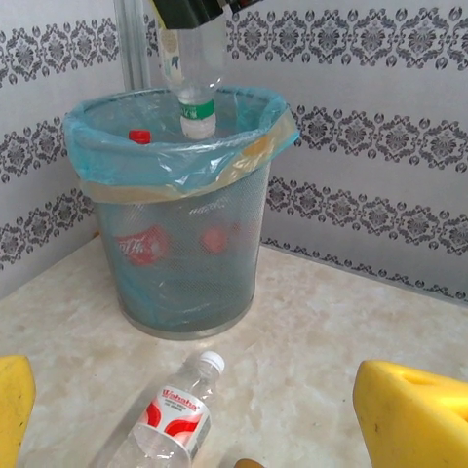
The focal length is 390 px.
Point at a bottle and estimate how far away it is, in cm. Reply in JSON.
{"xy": [168, 436], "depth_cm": 35.1}
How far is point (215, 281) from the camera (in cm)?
48.3
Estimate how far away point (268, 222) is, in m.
0.76
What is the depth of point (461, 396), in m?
0.07
